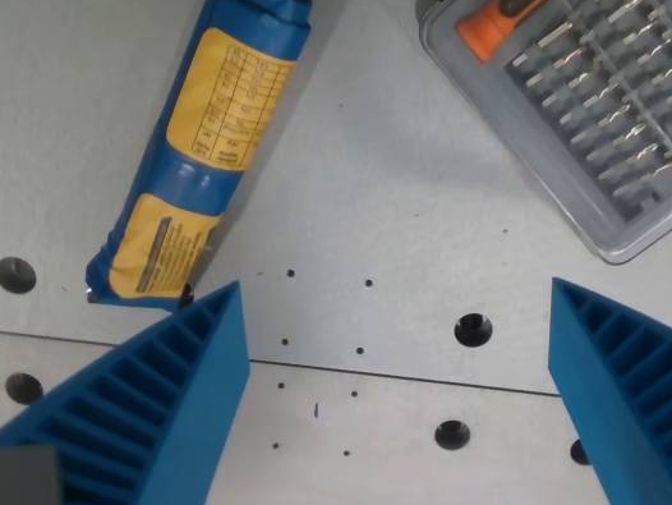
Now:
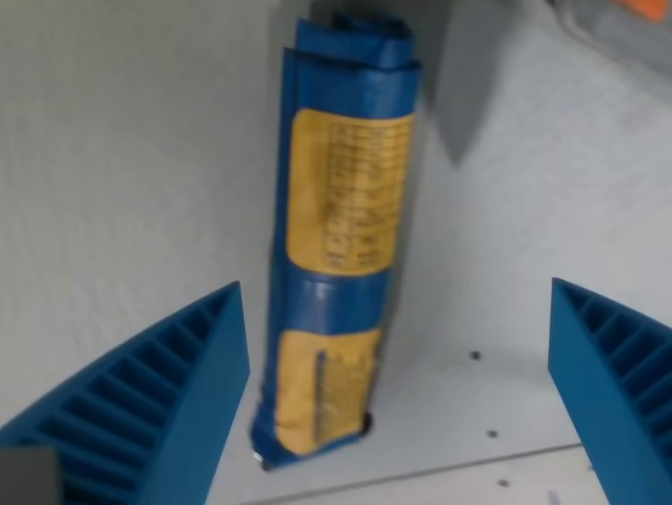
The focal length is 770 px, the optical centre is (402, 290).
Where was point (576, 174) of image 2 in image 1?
[405, 156]
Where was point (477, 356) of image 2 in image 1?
[292, 274]
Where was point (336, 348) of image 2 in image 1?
[180, 220]
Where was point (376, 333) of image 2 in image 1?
[215, 219]
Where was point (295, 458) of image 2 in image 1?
[118, 299]
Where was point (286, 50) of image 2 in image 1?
out of view
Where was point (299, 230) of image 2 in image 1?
[180, 117]
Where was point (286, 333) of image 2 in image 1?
[145, 195]
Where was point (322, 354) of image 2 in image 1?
[167, 221]
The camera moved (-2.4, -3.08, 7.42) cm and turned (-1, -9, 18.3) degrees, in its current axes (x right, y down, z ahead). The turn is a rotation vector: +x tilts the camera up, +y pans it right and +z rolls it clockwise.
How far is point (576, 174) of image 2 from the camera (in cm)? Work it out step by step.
Same point in image 1: (405, 156)
Lens distortion: small
Corrected for the turn = (405, 156) rotated by (1, 9, -18.3) degrees = (480, 128)
Parallax in x = 480 − 576 = -96 px
Pixels from centre = 480 − 402 = 78 px
Depth = (focal length × move right − pixels from centre × move ahead) ÷ parallax = (770 × (-2.4) − 78 × 7.42) ÷ (-96) = (-1848 − 578.76) ÷ (-96) = -2426.76 ÷ (-96) = 25.3 cm
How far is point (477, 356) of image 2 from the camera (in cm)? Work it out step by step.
Same point in image 1: (292, 274)
Lens distortion: small
Corrected for the turn = (292, 274) rotated by (1, 9, -18.3) degrees = (410, 277)
Parallax in y = 277 − 356 = -79 px
Pixels from centre = 277 − 290 = -13 px
Depth = (focal length × move down − pixels from centre × move ahead) ÷ parallax = (770 × (-3.08) − (-13) × 7.42) ÷ (-79) = (-2371.6 − (-96.46)) ÷ (-79) = -2275.14 ÷ (-79) = 28.8 cm
